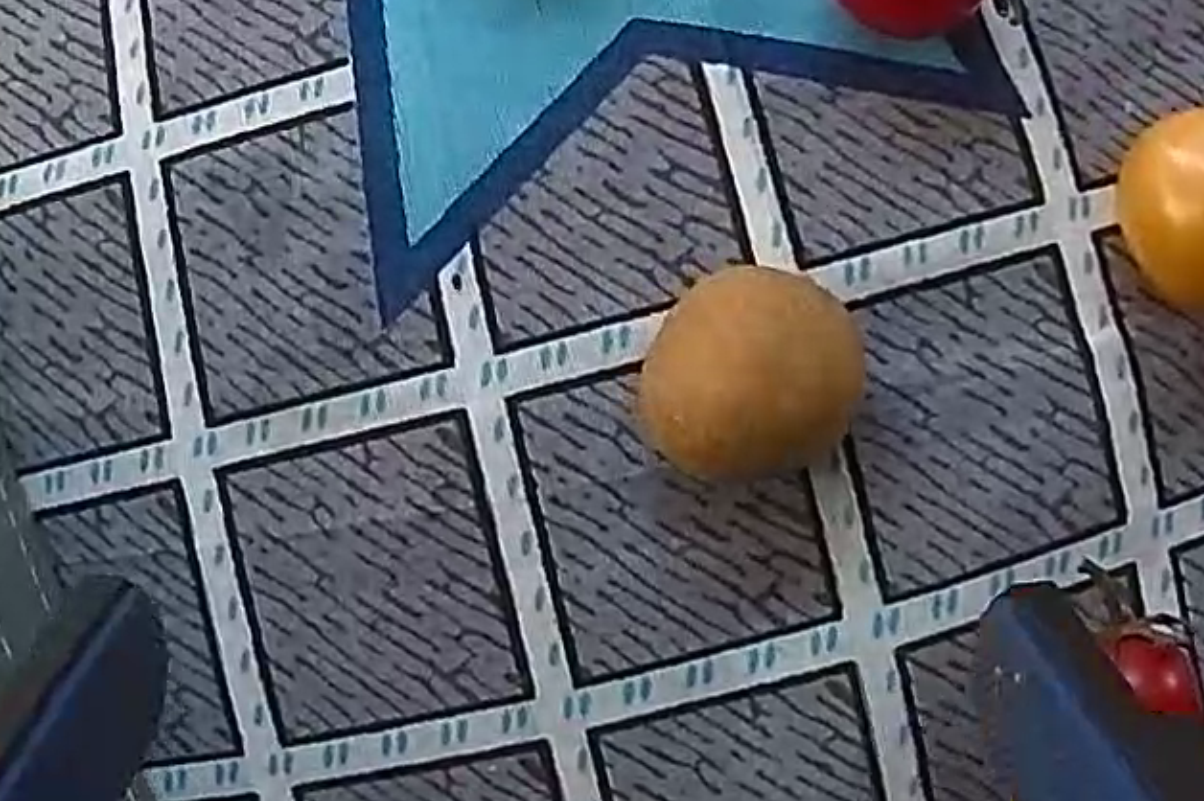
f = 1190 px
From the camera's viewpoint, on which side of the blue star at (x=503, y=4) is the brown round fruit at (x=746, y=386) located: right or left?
right
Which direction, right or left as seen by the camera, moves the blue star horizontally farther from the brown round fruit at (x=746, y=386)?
left
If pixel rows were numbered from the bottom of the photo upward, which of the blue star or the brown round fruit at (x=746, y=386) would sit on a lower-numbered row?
the brown round fruit
